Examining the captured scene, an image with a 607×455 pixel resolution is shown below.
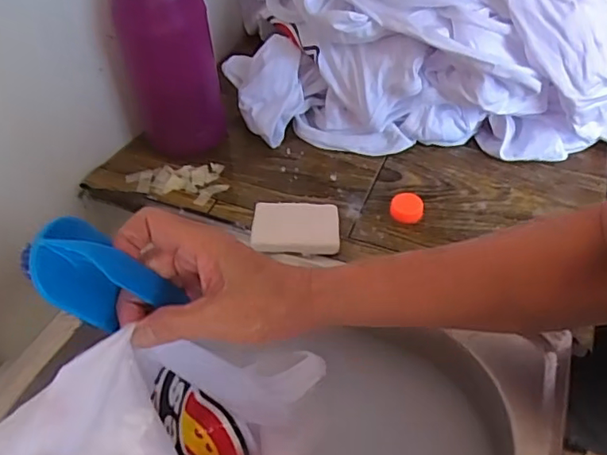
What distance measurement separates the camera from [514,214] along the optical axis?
1.750 feet

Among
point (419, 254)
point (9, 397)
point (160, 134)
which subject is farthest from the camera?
point (160, 134)

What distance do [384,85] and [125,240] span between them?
33.0 centimetres

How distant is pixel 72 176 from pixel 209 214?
15.9cm

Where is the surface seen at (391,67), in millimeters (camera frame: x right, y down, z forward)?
(87, -160, 543)

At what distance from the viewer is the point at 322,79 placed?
604 millimetres

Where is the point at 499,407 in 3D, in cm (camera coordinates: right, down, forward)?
(14.6, 13.4, 41.0)

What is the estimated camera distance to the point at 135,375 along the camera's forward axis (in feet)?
1.102

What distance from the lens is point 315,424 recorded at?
0.454 meters

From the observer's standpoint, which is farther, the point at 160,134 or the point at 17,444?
the point at 160,134

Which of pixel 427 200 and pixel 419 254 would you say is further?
pixel 427 200

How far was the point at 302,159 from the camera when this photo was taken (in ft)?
1.962

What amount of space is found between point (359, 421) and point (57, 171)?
385 millimetres

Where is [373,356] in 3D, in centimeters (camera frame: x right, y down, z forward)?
(6.2, 11.3, 48.7)

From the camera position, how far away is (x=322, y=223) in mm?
505

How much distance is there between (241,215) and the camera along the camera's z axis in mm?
542

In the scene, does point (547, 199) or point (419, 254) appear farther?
point (547, 199)

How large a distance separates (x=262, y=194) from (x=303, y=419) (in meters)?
0.221

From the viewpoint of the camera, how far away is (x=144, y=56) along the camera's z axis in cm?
55.0

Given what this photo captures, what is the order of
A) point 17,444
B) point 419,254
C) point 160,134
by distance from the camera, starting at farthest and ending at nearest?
point 160,134
point 419,254
point 17,444

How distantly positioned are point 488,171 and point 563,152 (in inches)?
3.22

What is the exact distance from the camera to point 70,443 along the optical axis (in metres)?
0.308

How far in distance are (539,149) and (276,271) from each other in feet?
1.221
